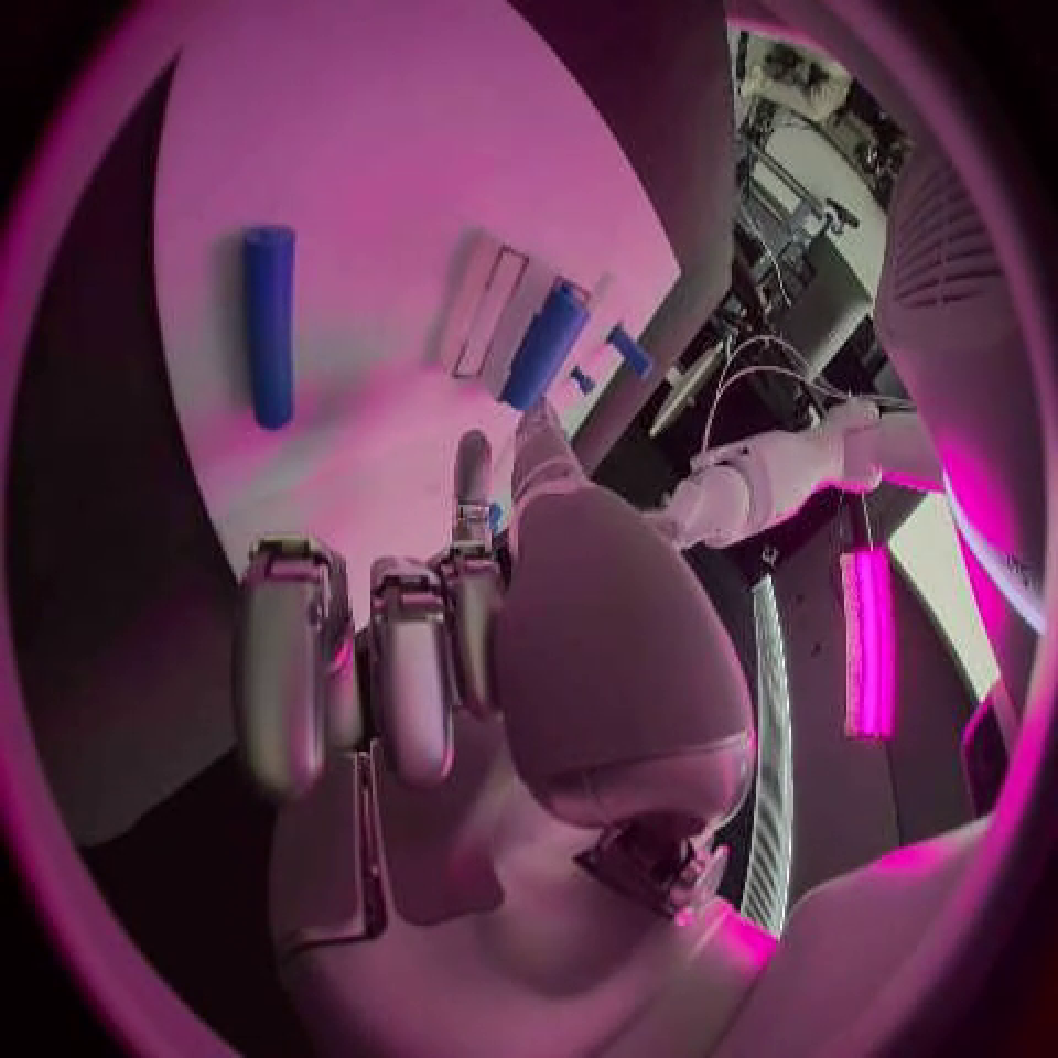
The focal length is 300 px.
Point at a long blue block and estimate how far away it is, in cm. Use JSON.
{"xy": [545, 340], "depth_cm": 14.0}
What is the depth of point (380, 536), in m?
0.21
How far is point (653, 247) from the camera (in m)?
0.19
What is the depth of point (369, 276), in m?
0.08
